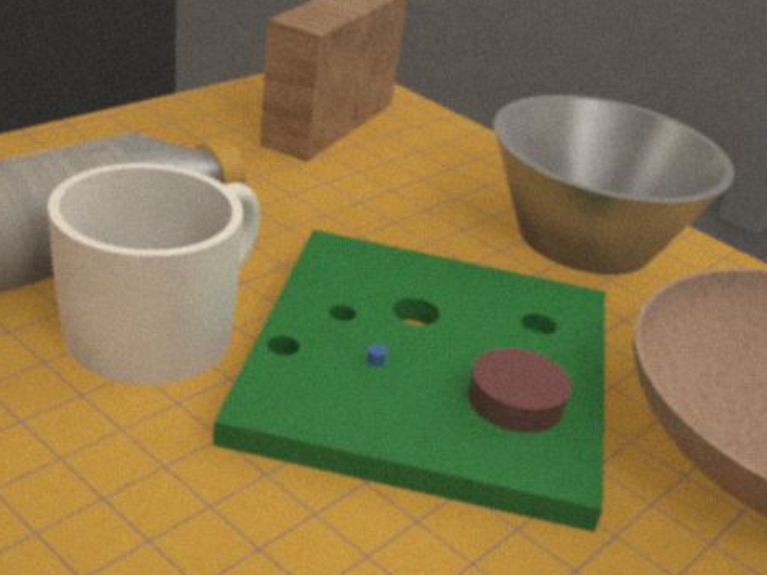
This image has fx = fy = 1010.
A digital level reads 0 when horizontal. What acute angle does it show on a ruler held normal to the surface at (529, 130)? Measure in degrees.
Approximately 25 degrees

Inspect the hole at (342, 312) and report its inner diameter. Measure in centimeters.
Approximately 1.3 centimeters

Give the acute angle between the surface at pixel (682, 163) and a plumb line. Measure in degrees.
Approximately 24 degrees

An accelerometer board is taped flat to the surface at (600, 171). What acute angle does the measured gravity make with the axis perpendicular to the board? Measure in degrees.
Approximately 65 degrees

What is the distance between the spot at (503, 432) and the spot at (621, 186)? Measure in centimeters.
Approximately 25.0 centimeters

